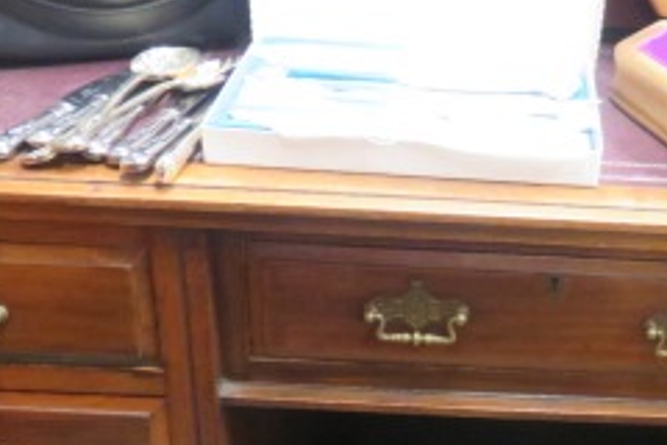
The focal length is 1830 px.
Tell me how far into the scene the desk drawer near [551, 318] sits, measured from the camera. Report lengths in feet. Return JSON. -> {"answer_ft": 4.9}
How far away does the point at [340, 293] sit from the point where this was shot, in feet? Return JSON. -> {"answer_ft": 4.9}
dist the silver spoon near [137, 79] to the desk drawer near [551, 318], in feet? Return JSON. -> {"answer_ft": 1.4}
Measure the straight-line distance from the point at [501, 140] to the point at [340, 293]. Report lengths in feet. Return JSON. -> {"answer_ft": 0.6}
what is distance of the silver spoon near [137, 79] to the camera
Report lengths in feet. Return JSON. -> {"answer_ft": 5.1}
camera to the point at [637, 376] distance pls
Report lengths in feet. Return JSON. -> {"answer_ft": 5.0}
